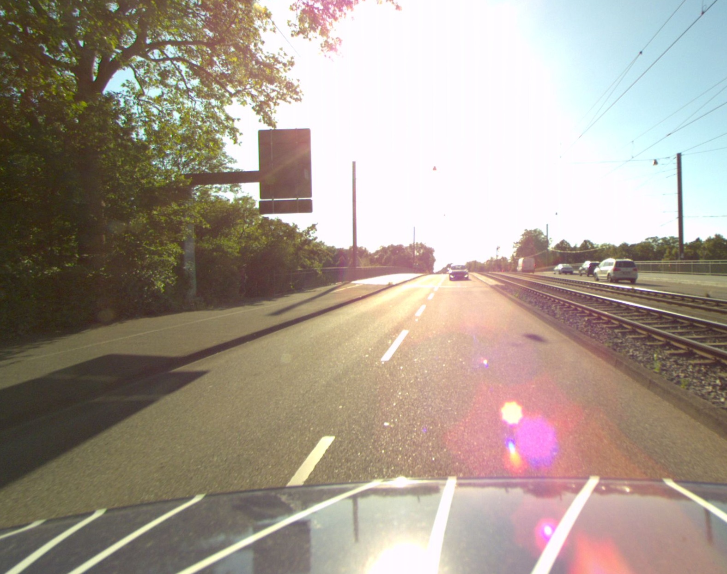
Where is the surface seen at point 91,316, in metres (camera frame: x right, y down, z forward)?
(-6.25, 0.66, 11.77)

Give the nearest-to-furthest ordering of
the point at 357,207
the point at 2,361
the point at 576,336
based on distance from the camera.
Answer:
1. the point at 576,336
2. the point at 2,361
3. the point at 357,207

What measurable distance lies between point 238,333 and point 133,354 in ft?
7.31

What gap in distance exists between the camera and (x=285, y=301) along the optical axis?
1935cm

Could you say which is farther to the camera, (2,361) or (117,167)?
(117,167)

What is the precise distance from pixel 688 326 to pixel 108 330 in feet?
43.8

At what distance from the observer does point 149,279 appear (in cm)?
1344

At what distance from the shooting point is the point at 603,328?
28.0 feet

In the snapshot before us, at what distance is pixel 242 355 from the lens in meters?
9.12

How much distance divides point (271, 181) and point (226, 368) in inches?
350

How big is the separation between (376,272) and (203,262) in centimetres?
3224

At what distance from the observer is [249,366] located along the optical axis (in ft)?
26.2

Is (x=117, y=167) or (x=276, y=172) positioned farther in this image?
(x=276, y=172)

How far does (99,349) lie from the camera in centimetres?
942

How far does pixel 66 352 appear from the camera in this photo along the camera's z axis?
914 cm

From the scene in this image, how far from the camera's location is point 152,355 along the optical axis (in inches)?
342

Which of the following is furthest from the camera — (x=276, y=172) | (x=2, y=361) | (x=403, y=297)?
(x=403, y=297)

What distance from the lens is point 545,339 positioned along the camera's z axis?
8142mm

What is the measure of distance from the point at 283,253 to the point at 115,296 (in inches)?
431

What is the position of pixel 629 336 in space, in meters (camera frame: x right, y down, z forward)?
(5.18, 0.99, 7.34)

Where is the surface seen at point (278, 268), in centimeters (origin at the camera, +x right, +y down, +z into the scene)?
(-396, -97, 2258)

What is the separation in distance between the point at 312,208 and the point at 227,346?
7.60m
